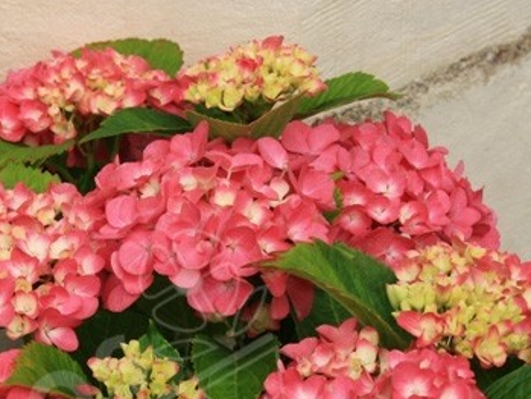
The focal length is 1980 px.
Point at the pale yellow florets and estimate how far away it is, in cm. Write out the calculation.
Position in the image: (253, 75)
Opposite edges: (186, 86), (315, 67)
Apparent size = √((315 − 186)² + (86 − 67)²) = 130 px
True size ≈ 7.2 cm
Depth = focal length × true size / apparent size = 1980 × 7.2 / 130 = 109.7 cm
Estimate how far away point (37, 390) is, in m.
0.942
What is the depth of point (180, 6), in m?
1.253
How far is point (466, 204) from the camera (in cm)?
110.4
